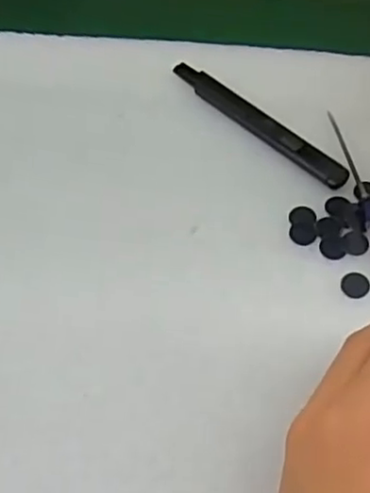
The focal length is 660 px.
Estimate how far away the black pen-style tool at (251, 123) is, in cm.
39.8
